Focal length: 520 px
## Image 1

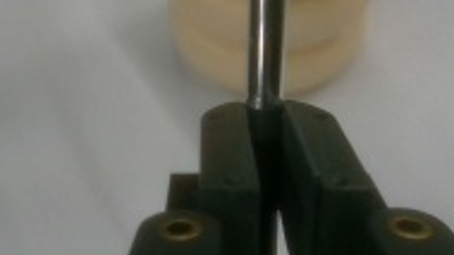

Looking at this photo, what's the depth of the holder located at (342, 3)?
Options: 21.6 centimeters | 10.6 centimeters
21.6 centimeters
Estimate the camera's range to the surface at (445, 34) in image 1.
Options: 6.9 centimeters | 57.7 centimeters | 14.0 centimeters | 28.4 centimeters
28.4 centimeters
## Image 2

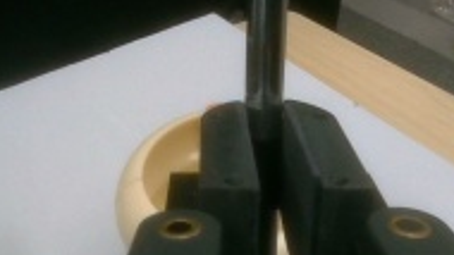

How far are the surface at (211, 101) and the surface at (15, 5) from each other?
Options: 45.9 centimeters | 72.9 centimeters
45.9 centimeters
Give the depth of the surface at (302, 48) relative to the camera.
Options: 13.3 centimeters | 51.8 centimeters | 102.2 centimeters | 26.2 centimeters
51.8 centimeters
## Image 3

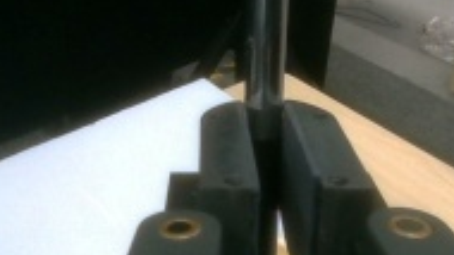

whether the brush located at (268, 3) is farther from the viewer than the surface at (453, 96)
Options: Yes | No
No
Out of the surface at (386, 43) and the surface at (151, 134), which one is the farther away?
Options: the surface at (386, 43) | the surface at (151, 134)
the surface at (386, 43)
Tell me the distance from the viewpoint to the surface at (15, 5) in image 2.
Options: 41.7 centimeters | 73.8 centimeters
73.8 centimeters
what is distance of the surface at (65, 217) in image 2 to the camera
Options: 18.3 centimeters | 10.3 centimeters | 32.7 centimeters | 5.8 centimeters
32.7 centimeters
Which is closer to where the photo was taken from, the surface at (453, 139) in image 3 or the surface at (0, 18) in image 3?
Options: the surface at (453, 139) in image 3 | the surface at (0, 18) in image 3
the surface at (0, 18) in image 3
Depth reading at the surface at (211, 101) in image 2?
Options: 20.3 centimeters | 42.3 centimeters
42.3 centimeters
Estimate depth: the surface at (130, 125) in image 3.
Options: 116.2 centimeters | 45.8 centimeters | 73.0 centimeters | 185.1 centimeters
45.8 centimeters
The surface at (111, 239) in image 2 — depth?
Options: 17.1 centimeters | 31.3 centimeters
31.3 centimeters
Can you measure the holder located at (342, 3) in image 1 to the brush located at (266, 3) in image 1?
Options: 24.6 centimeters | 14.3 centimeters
14.3 centimeters
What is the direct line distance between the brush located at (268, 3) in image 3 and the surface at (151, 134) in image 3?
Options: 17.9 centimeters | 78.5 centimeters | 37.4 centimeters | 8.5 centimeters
37.4 centimeters
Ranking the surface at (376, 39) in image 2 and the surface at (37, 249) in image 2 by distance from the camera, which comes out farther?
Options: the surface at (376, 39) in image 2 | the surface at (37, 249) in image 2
the surface at (376, 39) in image 2
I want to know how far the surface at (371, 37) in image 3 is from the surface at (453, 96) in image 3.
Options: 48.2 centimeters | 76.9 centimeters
48.2 centimeters
